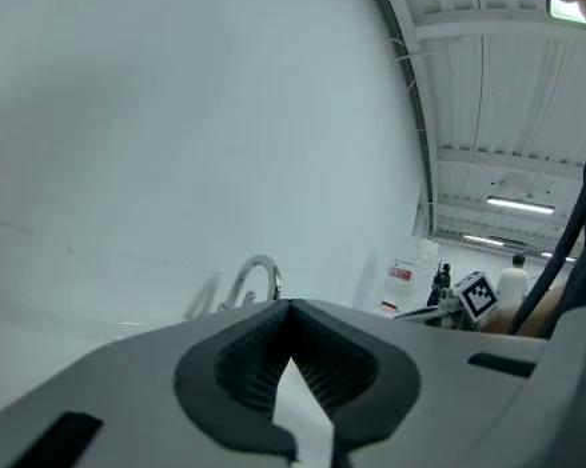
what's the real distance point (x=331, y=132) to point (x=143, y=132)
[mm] I'd say 652 mm.
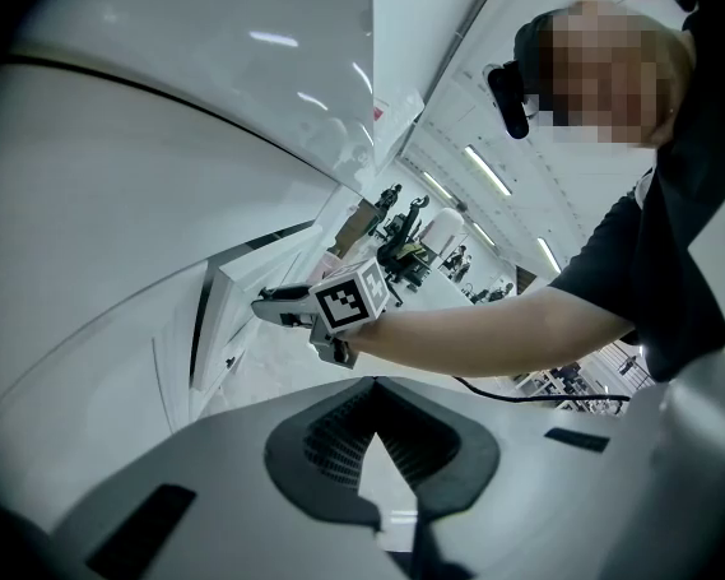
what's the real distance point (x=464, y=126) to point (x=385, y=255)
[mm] I'd say 2931 mm.
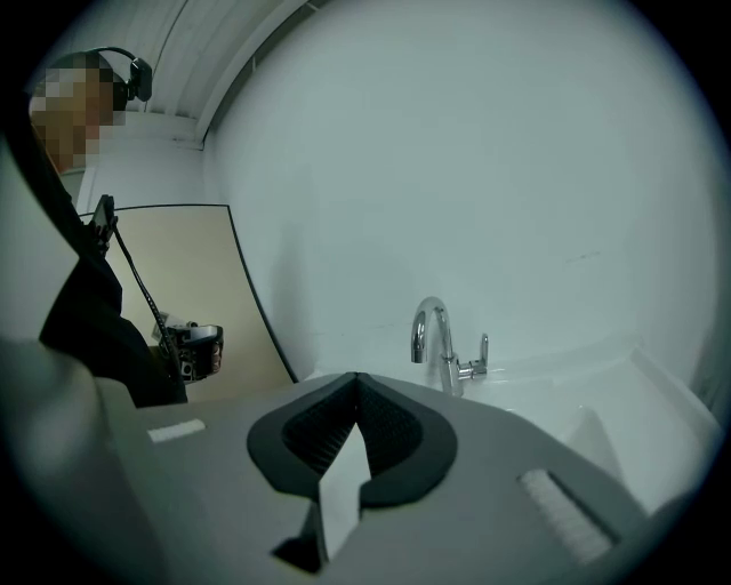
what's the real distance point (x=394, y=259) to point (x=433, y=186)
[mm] I'd say 194 mm.
